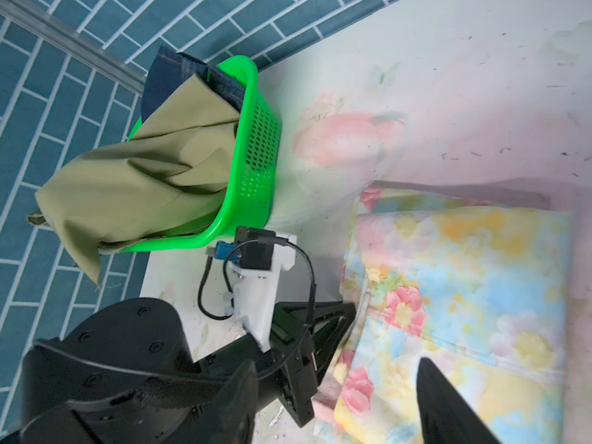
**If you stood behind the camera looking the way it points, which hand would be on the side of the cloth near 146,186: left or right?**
left

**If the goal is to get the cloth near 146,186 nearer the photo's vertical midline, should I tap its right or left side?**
left

